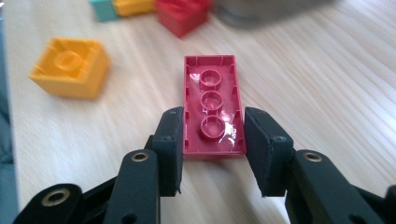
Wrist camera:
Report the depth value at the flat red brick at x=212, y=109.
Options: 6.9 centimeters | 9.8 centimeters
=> 9.8 centimeters
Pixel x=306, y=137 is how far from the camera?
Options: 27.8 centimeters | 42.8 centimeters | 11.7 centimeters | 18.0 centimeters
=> 11.7 centimeters
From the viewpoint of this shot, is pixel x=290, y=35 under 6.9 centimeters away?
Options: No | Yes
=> No
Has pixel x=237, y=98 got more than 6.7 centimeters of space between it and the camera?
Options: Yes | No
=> Yes
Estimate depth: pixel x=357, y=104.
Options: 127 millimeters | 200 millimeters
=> 127 millimeters
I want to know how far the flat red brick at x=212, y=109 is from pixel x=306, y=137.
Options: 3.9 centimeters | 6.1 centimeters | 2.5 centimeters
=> 6.1 centimeters
